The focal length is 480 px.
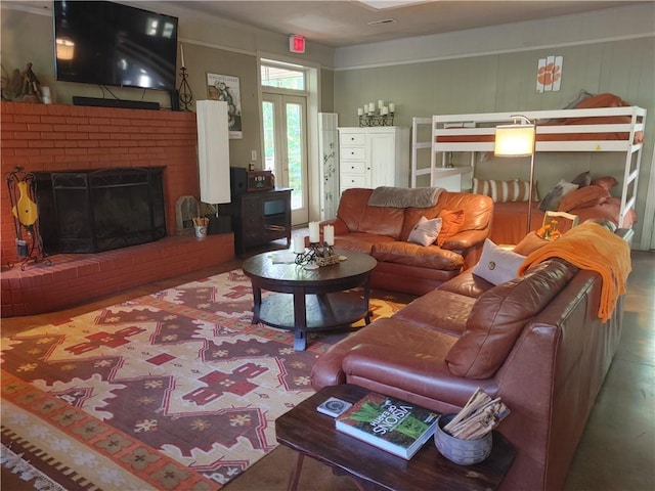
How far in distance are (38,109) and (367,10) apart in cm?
343

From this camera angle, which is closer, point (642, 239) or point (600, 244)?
point (600, 244)

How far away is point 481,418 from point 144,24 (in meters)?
4.78

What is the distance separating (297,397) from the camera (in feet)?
8.23

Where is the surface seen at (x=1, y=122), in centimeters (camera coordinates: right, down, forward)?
(-256, -97, 374)

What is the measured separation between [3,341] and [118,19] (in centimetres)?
300

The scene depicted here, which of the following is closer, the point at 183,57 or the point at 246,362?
the point at 246,362

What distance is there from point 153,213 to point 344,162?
3.18m

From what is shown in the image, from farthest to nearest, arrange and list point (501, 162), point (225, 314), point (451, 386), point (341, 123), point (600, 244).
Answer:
point (341, 123) > point (501, 162) > point (225, 314) > point (600, 244) > point (451, 386)

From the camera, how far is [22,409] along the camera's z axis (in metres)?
2.41

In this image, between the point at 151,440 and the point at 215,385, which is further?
the point at 215,385

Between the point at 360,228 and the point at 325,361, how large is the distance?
2848 millimetres

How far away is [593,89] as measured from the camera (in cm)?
554

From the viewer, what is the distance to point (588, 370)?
2.03 m

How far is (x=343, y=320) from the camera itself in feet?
10.6

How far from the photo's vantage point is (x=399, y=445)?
1326 millimetres

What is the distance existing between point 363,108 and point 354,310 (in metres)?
4.59

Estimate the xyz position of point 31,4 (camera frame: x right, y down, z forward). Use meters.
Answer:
(-2.48, -2.01, 3.98)

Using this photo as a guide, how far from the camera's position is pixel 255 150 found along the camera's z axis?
6289 mm

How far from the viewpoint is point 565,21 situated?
5.60 metres

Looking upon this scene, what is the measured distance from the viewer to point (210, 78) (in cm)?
557

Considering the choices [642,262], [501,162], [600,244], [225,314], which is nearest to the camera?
[600,244]

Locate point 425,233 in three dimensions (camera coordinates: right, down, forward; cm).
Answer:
(83, -10, 406)
